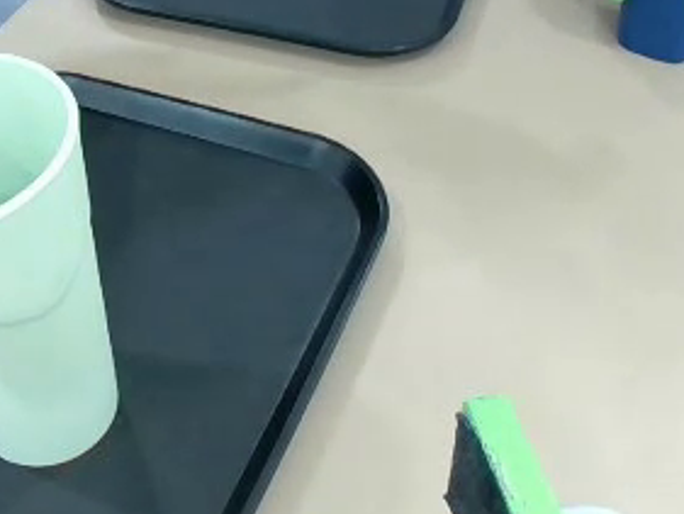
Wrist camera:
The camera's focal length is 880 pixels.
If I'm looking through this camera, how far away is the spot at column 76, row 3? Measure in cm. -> Seen from the camera, the spot at column 76, row 3 lies at a depth of 58.0 centimetres.
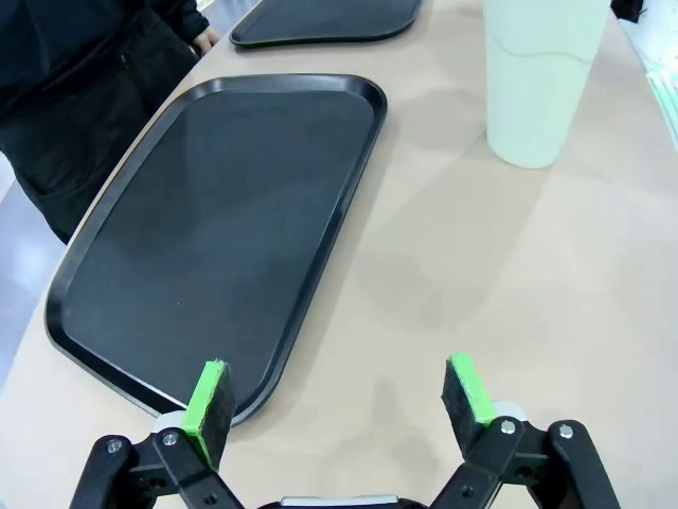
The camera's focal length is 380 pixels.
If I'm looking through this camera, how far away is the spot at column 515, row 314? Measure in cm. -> Seen from the camera, the spot at column 515, row 314 lies at a depth of 22.7 centimetres.
